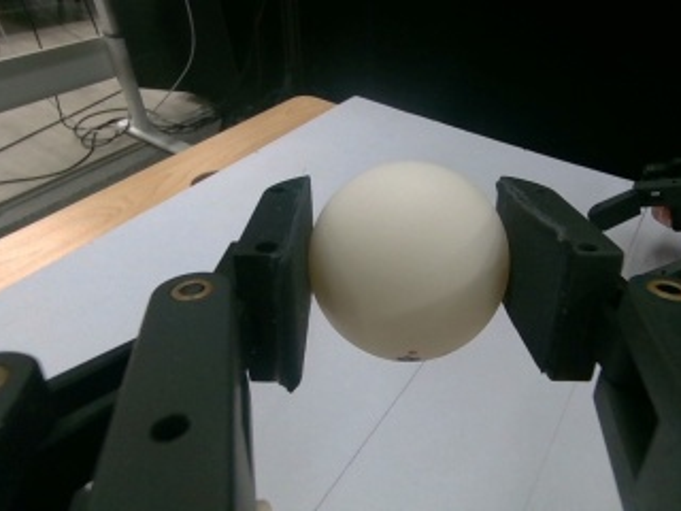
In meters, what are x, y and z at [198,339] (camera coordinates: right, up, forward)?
(-0.020, -0.012, 0.067)

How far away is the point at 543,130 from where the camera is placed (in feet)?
3.729

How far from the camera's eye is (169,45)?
189.8 centimetres

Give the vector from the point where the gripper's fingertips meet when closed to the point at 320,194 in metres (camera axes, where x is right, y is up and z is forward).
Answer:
(-0.032, 0.057, 0.364)

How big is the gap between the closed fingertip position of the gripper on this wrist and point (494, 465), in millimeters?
210

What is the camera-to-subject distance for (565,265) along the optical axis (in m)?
0.079

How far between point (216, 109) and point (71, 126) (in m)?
0.631

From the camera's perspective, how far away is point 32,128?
84.17 inches

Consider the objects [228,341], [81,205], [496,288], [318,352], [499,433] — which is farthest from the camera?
[81,205]

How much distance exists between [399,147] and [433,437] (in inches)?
14.25

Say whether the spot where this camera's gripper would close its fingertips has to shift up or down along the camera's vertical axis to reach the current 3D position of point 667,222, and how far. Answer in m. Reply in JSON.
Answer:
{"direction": "up", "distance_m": 0.022}

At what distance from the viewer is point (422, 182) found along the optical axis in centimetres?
10.4

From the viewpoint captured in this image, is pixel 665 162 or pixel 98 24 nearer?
pixel 665 162

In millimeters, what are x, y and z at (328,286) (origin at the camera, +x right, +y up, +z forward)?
(-2, -7, 101)

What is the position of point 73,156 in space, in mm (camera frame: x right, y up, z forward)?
(-1079, 402, 1945)

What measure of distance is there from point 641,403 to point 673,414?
0.057ft

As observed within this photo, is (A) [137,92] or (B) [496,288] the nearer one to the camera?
(B) [496,288]

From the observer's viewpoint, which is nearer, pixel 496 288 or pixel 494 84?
pixel 496 288

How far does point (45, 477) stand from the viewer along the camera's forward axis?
0.064 metres

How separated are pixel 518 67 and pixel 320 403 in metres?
1.107

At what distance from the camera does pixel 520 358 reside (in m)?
0.314

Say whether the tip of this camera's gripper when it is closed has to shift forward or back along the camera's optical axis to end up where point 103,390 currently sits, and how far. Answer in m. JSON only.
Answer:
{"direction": "back", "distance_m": 0.031}

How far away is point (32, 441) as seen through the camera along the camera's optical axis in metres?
0.062

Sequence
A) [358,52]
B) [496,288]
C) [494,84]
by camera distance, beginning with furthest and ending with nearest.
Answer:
[358,52], [494,84], [496,288]

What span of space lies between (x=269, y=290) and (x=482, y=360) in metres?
0.264

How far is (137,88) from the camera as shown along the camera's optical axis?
193.4 centimetres

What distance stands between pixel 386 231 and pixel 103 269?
1.173ft
